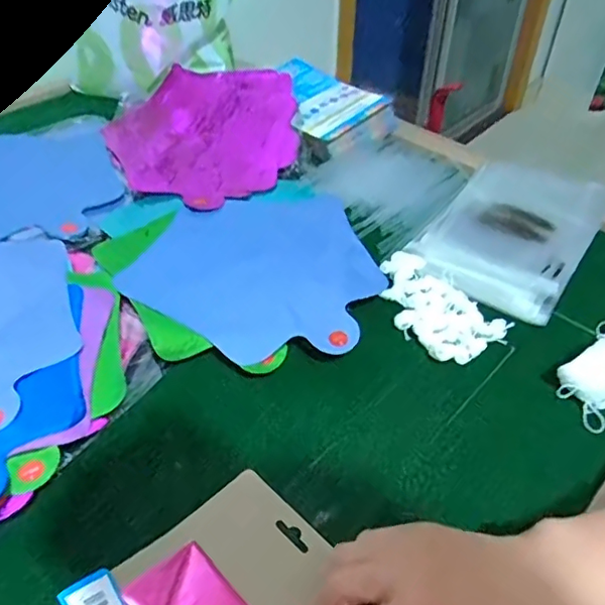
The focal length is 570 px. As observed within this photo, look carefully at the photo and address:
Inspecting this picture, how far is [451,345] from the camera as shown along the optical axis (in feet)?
1.57

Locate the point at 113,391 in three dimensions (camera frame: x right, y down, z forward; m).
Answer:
(-0.142, 0.067, 0.427)

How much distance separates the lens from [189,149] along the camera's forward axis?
701 mm

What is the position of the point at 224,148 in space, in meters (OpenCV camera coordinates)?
(-0.095, -0.187, 0.694)

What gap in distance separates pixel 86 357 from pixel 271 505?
0.19 meters

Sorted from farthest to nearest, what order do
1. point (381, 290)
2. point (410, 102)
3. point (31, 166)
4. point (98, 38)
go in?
point (410, 102) → point (98, 38) → point (31, 166) → point (381, 290)

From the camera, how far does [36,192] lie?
2.054 ft

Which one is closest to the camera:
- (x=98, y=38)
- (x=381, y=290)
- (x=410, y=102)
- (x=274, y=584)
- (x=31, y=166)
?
(x=274, y=584)

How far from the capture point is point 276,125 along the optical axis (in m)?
0.71

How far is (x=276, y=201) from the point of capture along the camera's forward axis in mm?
628

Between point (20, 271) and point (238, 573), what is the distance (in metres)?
0.34

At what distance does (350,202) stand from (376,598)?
18.10 inches

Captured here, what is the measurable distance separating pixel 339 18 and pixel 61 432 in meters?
1.44

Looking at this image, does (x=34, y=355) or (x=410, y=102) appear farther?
(x=410, y=102)

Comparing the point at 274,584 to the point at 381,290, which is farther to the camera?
the point at 381,290

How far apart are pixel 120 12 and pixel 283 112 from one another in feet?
0.83

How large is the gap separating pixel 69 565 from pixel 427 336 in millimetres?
320

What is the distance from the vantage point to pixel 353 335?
0.47m

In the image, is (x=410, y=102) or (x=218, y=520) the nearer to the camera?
(x=218, y=520)

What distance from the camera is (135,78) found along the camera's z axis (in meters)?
0.81

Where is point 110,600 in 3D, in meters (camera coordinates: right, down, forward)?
(-0.105, 0.162, 0.311)

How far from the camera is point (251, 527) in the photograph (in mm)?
372

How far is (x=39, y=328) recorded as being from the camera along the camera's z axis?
0.47 meters
